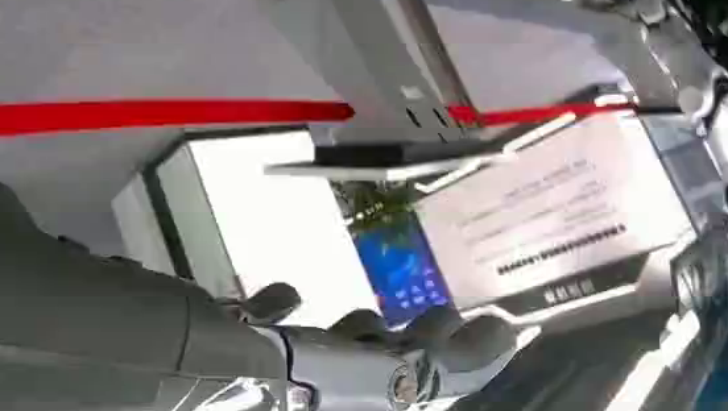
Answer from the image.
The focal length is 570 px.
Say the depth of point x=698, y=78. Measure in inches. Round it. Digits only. 51
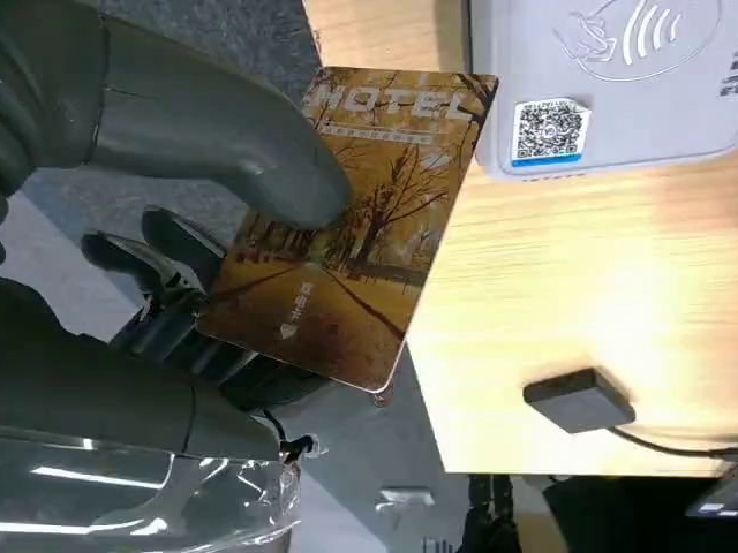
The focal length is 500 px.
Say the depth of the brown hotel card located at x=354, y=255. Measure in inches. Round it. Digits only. 5
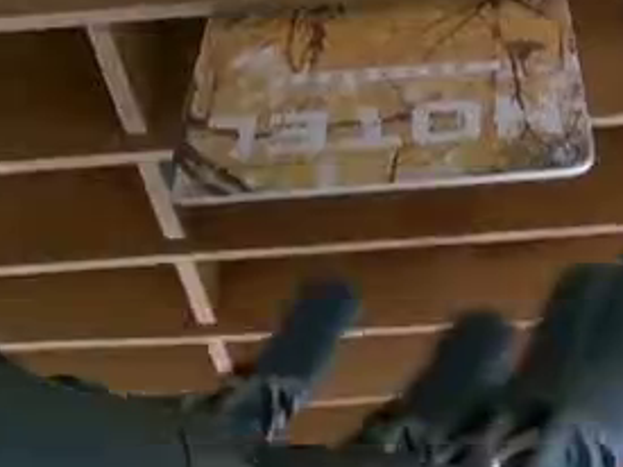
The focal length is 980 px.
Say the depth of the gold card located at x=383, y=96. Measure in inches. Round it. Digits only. 5
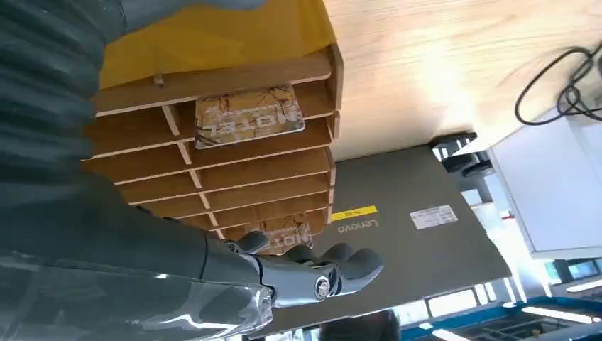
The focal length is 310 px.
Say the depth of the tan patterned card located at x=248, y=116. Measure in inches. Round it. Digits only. 6
